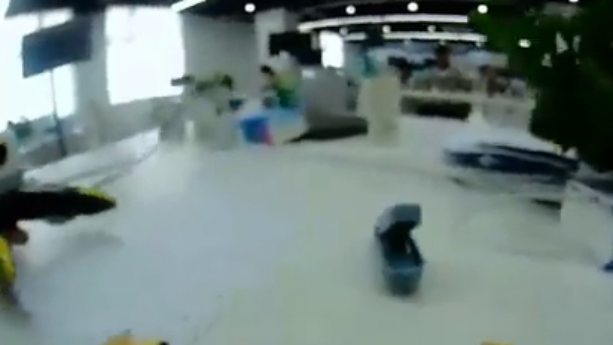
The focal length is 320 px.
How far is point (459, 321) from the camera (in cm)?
16.6
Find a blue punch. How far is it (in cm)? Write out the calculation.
Location: (400, 256)
Edges: (397, 206), (402, 293)
Size in pixels = √((402 − 397)² + (293 − 206)²) = 87 px
Real size ≈ 5.7 cm
Depth = focal length × real size ÷ size in pixels = 320 × 5.7 ÷ 87 = 21.0 cm
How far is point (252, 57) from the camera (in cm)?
560.2
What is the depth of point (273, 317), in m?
0.181
